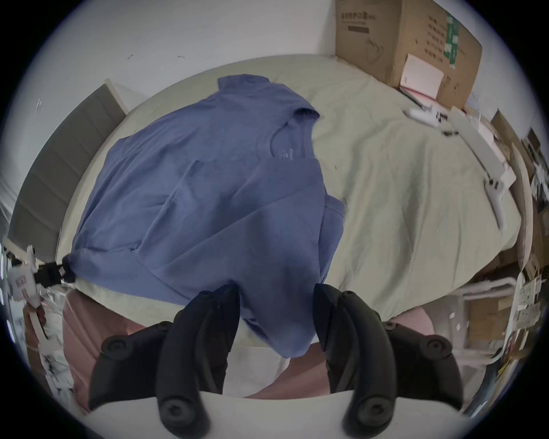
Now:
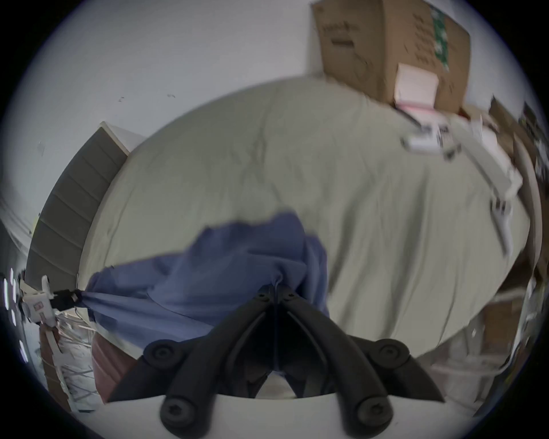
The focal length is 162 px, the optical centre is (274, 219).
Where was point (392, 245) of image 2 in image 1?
[399, 176]
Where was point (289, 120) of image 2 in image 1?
[300, 80]
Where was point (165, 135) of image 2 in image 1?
[170, 92]
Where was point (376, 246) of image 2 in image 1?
[385, 173]
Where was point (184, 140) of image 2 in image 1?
[191, 93]
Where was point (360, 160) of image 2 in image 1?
[366, 114]
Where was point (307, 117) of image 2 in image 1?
[317, 80]
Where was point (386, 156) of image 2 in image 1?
[390, 116]
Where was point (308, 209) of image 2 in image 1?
[319, 137]
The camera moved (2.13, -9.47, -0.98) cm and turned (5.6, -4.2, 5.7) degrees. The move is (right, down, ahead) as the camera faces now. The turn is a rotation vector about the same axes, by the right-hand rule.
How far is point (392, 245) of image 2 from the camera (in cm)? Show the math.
Same point in image 1: (399, 176)
Lens distortion: too large to triangulate
Depth by eye: about 17.9 cm
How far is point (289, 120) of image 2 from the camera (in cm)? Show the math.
Same point in image 1: (300, 80)
Lens distortion: too large to triangulate
Depth by eye: about 38.3 cm
